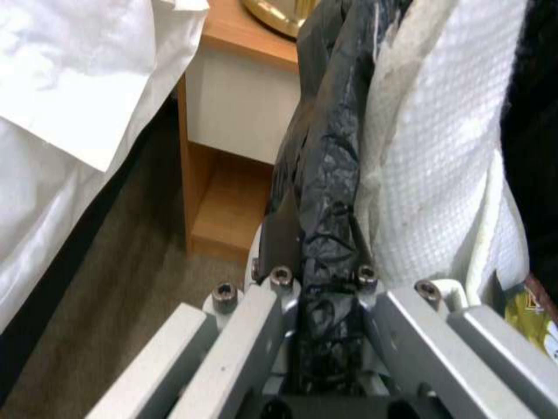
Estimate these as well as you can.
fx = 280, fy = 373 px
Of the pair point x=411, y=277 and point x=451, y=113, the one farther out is point x=411, y=277.
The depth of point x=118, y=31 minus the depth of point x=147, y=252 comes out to -19 inches.
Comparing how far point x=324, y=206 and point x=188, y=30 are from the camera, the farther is point x=188, y=30.
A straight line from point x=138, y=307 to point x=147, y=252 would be 4 inches long.
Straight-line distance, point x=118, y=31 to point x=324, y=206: 8 inches.
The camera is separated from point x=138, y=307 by 25 inches.
